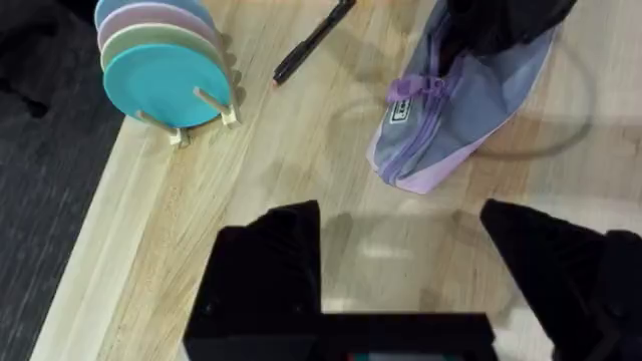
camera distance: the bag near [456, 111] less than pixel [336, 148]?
Yes
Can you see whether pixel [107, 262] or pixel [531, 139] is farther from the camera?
Of pixel [107, 262] and pixel [531, 139], the one farther from the camera is pixel [107, 262].
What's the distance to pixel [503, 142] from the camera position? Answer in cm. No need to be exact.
Pixel [503, 142] appears at a camera distance of 33 cm.
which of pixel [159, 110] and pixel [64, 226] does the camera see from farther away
Of pixel [159, 110] and pixel [64, 226], the more distant from the viewpoint is pixel [64, 226].
